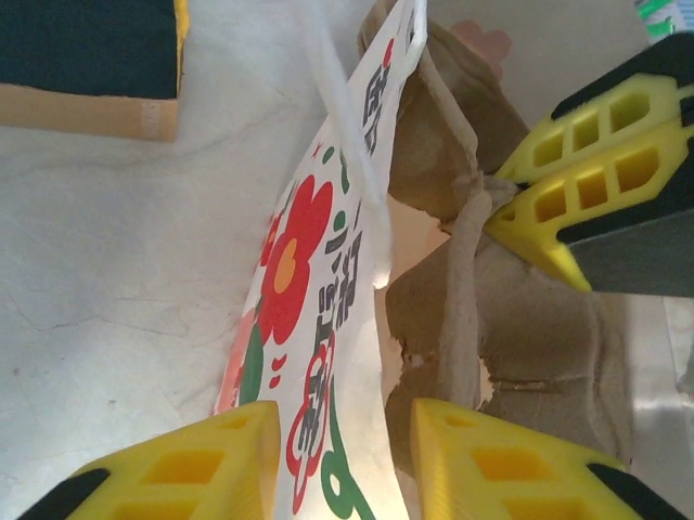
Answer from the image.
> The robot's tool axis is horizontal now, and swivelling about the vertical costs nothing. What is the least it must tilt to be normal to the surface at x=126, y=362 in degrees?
90°
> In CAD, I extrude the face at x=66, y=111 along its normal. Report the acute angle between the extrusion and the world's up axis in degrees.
87°
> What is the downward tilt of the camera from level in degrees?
60°
